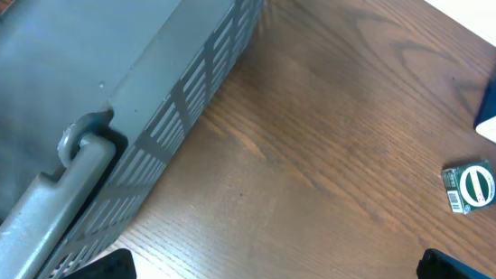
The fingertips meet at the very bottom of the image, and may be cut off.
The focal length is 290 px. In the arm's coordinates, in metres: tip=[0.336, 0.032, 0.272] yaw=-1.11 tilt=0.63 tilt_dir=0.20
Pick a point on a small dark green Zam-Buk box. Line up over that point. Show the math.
Small dark green Zam-Buk box: pixel (469, 179)
Where the gripper would land: (230, 222)
Offset right in the picture ≈ 0.326 m
Offset up in the picture ≈ 0.063 m
Picture right, in the arm's axes = (cos(yaw), sin(yaw)) = (cos(-1.11), sin(-1.11)) = (0.445, -0.896)
Picture up, in the arm's axes = (-sin(yaw), cos(yaw)) = (0.896, 0.445)
Move = offset right * picture right + offset up * picture up = 0.326 * (0.445, -0.896) + 0.063 * (0.896, 0.445) = (0.202, -0.264) m
Target = tip + move = (0.336, 0.032) + (0.202, -0.264) = (0.538, -0.232) m
Length of the move = sqrt(0.202^2 + (-0.264)^2) = 0.332 m
Lined up before the move (within 0.02 m)? 0.332 >= 0.02, so no
